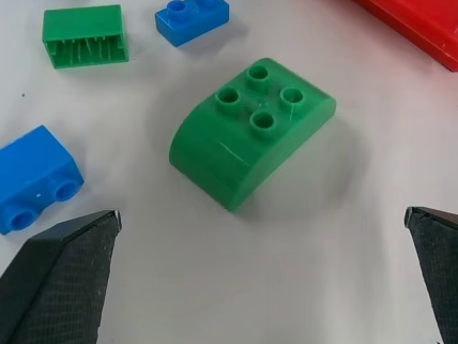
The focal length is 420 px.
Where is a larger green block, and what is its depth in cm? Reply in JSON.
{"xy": [249, 126], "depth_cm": 14.8}
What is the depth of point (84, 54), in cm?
18.6
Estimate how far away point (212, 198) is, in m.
0.157
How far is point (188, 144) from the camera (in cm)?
15.0
